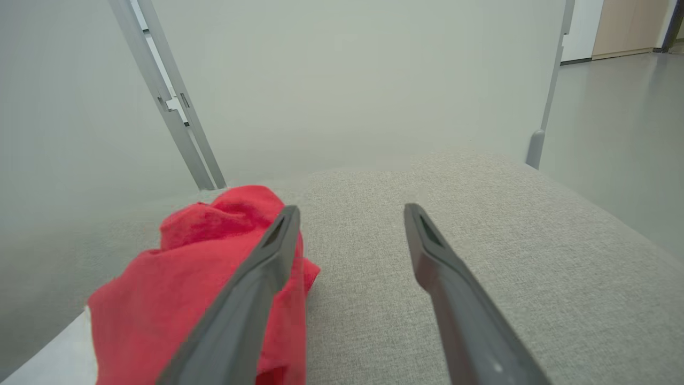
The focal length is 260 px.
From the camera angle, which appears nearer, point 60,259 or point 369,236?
point 369,236

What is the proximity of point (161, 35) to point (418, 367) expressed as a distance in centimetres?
77.1

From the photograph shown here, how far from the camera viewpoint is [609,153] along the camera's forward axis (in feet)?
4.849

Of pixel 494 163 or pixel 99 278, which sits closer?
pixel 99 278

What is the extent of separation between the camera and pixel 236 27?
58.7cm

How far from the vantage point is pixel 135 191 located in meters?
0.745

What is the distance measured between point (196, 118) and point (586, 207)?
0.789m

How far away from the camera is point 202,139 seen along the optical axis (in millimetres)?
705

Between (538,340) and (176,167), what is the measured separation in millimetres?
833

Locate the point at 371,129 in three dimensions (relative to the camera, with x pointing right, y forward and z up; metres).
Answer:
(0.084, 0.741, 0.176)

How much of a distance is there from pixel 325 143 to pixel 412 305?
0.590 metres

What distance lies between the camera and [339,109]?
70.4cm

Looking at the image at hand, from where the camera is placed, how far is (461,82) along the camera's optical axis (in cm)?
70.1

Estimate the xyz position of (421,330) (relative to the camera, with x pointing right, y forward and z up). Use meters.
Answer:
(0.060, 0.196, -0.103)

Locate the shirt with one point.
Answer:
(213, 252)

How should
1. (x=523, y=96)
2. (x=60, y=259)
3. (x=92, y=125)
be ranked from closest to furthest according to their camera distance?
(x=60, y=259) → (x=92, y=125) → (x=523, y=96)

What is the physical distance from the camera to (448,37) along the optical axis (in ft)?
2.111

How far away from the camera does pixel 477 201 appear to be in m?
0.321
